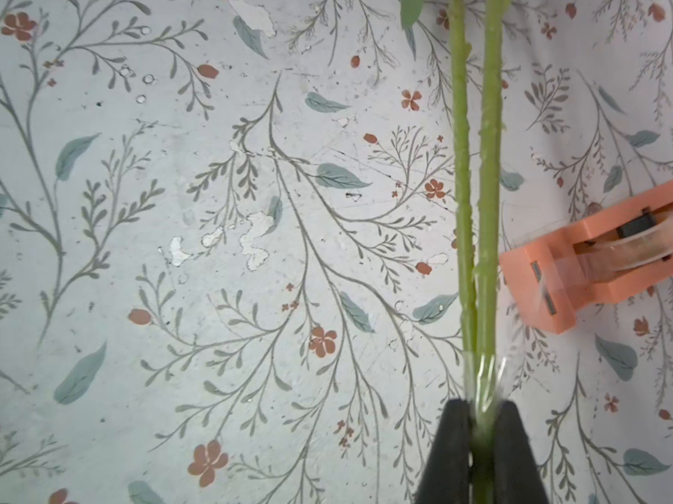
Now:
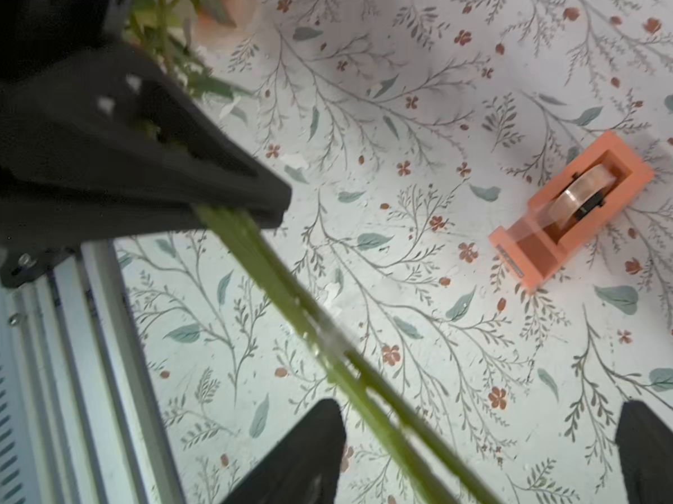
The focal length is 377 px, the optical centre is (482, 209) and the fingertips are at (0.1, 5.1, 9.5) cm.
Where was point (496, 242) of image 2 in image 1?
[533, 257]
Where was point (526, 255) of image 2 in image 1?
[564, 286]
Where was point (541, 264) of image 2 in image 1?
[573, 300]
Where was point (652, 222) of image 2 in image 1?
out of view
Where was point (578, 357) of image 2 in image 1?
[557, 412]
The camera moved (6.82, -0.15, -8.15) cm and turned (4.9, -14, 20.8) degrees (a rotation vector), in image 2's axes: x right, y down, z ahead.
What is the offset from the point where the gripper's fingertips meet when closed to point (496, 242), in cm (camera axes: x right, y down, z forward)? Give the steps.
In image 1: (533, 257)
Lens distortion: small
Corrected for the turn = (533, 257) rotated by (-4.9, 14, -20.8) degrees = (653, 254)
Shift in x = 653 − 496 = 157 px
Pixels from centre = 653 − 482 = 171 px
Depth = (focal length × move right − pixels from centre × move ahead) / shift = (377 × 6.82 − 171 × (-8.15)) / 157 = (2571.14 − (-1393.65)) / 157 = 3964.79 / 157 = 25.3 cm
Right of the camera ≈ 0.9 cm
Down from the camera ≈ 2.0 cm
From the fingertips = (right, down, depth) − fingertips = (0.9, 2.0, 25.3) − (0.1, 5.1, 9.5) = (0.8, -3.1, 15.8) cm
Would the fingertips close on that exact spot? no
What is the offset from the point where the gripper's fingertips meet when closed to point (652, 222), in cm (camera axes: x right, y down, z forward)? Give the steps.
In image 1: out of view, so can't triangulate
Depth by eye ≈ 30.1 cm
Right of the camera = (x − centre x) × depth / focal length = (652 − 482) × 30.1 / 377 = 13.6 cm
Down from the camera = (y − centre y) × depth / focal length = (222 − 209) × 30.1 / 377 = 1.0 cm
From the fingertips = (right, down, depth) − fingertips = (13.6, 1.0, 30.1) − (0.1, 5.1, 9.5) = (13.5, -4.1, 20.6) cm
Would the fingertips close on that exact spot? no
